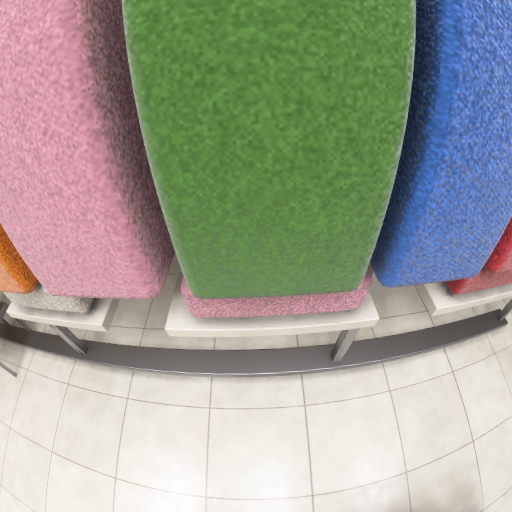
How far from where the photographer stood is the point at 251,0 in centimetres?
14.7

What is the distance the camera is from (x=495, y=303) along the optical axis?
1.380m

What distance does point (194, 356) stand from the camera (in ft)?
4.237

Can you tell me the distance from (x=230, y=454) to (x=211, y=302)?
3.134ft

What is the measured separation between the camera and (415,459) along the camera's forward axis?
763 millimetres

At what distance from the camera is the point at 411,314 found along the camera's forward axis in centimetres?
144.9

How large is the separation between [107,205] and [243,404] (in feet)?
3.904

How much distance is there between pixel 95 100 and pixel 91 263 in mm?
285

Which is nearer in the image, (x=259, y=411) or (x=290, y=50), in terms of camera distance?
(x=290, y=50)

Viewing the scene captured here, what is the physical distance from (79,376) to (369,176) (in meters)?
1.821

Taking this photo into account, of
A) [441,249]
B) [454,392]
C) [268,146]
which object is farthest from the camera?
[454,392]

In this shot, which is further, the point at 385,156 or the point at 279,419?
the point at 279,419

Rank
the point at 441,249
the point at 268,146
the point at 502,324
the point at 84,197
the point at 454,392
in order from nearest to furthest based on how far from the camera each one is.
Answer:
1. the point at 268,146
2. the point at 84,197
3. the point at 441,249
4. the point at 454,392
5. the point at 502,324

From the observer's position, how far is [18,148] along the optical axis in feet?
0.722

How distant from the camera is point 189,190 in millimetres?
299

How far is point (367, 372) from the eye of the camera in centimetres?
119.8

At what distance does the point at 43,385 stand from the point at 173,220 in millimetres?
1828

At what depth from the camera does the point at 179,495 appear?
0.736 m

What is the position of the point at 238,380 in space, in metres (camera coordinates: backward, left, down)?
(-1.229, 0.096, 0.685)

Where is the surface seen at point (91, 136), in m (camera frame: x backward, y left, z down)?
(-0.241, 0.213, -0.155)

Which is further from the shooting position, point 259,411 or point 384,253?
point 259,411

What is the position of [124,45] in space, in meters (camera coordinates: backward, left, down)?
(-0.247, 0.210, -0.335)

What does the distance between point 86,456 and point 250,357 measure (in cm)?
118.0
